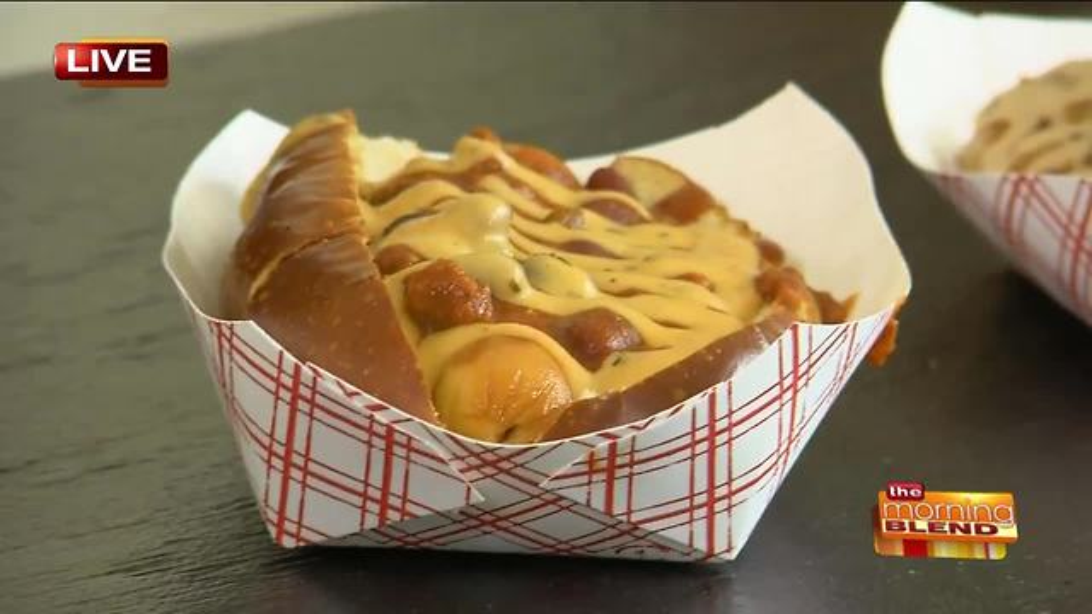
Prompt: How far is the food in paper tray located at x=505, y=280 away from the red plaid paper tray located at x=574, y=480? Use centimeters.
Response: 5.4

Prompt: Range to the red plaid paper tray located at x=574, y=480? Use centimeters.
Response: 47.0

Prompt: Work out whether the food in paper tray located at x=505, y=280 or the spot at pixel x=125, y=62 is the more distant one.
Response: spot at pixel x=125, y=62

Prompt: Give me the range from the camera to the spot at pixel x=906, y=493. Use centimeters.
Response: 53.2

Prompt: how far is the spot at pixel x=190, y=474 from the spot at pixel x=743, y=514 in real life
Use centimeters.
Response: 13.1

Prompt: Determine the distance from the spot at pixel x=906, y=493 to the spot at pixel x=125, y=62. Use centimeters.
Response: 28.3

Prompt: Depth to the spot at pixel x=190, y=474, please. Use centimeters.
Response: 54.4

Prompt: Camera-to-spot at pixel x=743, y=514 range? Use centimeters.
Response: 49.2

